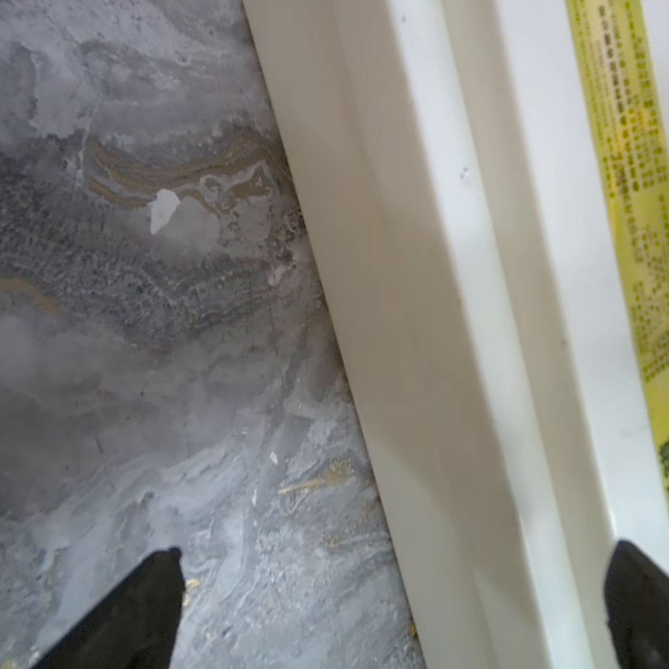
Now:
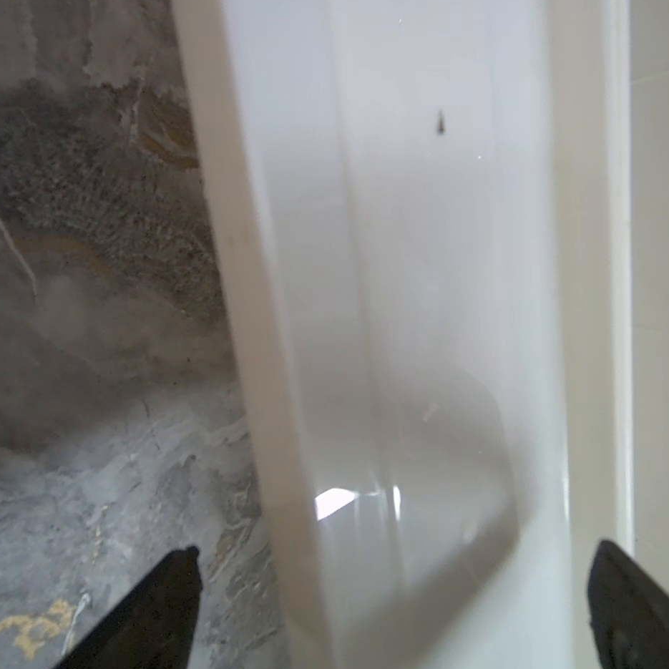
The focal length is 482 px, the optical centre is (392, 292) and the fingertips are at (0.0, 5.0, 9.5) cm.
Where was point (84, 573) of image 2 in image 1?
[34, 628]
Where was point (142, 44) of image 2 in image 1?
[86, 98]
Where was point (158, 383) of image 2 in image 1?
[110, 418]
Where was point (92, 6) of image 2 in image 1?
[37, 68]
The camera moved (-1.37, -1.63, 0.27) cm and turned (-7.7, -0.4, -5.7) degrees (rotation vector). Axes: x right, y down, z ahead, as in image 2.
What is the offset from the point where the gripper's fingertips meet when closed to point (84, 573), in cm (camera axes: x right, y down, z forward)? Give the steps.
Match in image 1: (34, 628)
Lens distortion: small
Corrected for the turn = (34, 628) rotated by (7.7, 0.4, 5.7) degrees = (39, 505)
Disparity in y = 505 - 573 = -68 px
Pixels from centre = 505 - 292 = 213 px
Depth = (focal length · move down - pixels from centre · move ahead) / disparity = (482 · (-1.63) - 213 · 0.27) / (-68) = (-785.66 - 57.51) / (-68) = -843.17 / (-68) = 12.4 cm
Right of the camera ≈ -7.9 cm
Down from the camera ≈ 6.8 cm
From the fingertips = (right, down, depth) - fingertips = (-7.9, 6.8, 12.4) - (0.0, 5.0, 9.5) = (-7.9, 1.8, 2.9) cm
Between the fingers? no
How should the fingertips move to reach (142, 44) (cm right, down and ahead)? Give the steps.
Match in image 1: (86, 98)
Lens distortion: small
Corrected for the turn = (86, 98) rotated by (7.7, 0.4, 5.7) degrees = (95, -13)
Disparity in y = -13 - 44 = -57 px
Pixels from centre = -13 - 292 = -305 px
Depth = (focal length · move down - pixels from centre · move ahead) / disparity = (482 · (-1.63) - (-305) · 0.27) / (-57) = (-785.66 - (-82.35)) / (-57) = -703.31 / (-57) = 12.3 cm
Right of the camera ≈ -6.3 cm
Down from the camera ≈ -6.0 cm
From the fingertips = (right, down, depth) - fingertips = (-6.3, -6.0, 12.3) - (0.0, 5.0, 9.5) = (-6.3, -11.0, 2.8) cm
Between the fingers? no
